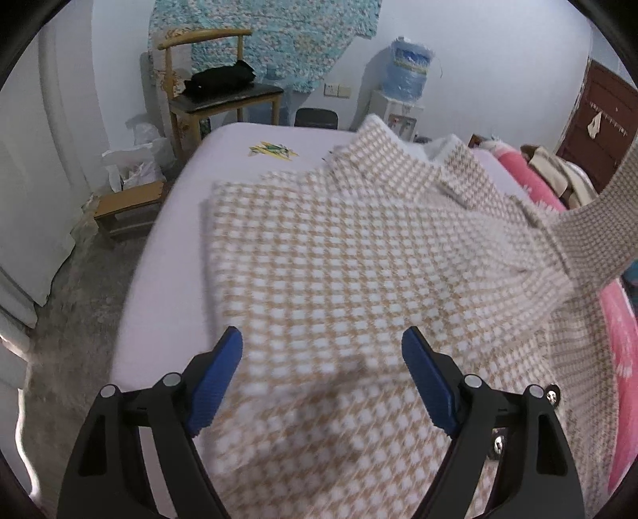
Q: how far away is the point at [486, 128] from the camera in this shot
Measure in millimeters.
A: About 1317 mm
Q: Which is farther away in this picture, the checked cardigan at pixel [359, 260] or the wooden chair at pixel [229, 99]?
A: The wooden chair
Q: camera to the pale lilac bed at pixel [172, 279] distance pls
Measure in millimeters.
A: About 173 mm
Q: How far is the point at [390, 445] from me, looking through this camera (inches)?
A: About 4.6 in
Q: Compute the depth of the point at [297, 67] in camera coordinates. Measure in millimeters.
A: About 1067 mm
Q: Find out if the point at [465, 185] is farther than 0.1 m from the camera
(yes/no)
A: Yes
